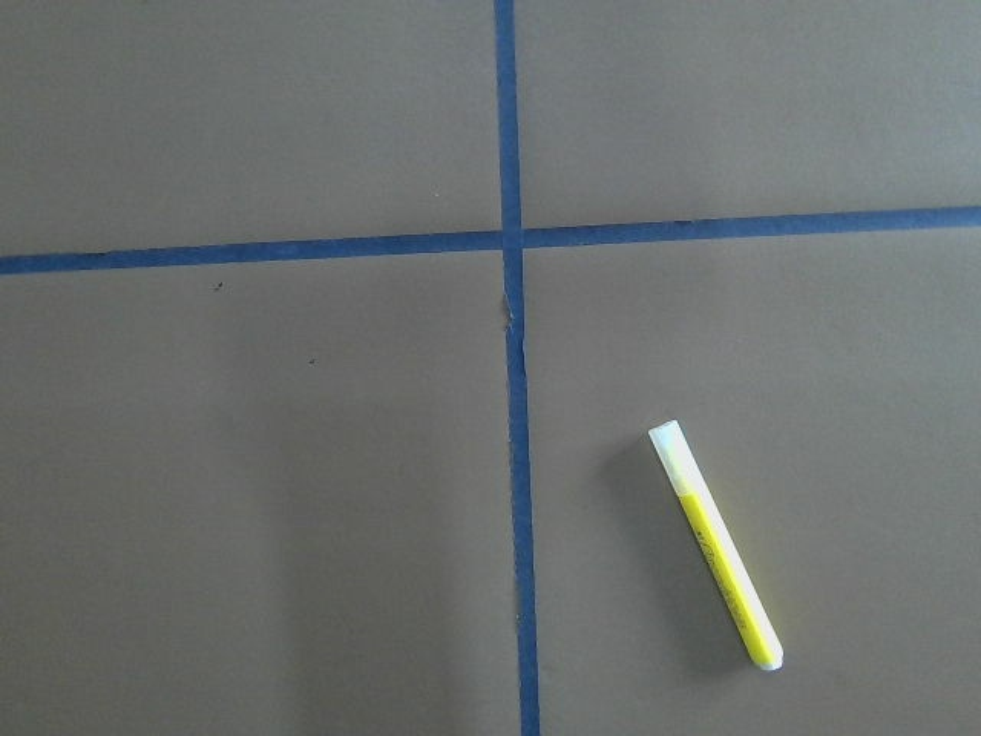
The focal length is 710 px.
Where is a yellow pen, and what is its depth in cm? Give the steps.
Location: (713, 543)
Edges: (662, 425), (773, 669)
Span in pixels = √((773 − 662)² + (669 − 425)²) = 268 px
Actual span ≈ 13.4 cm
Distance from the camera = focal length × actual span / span in pixels = 710 × 13.4 / 268 = 35.5 cm
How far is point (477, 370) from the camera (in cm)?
37.5
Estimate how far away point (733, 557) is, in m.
0.36
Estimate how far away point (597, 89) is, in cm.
37.1
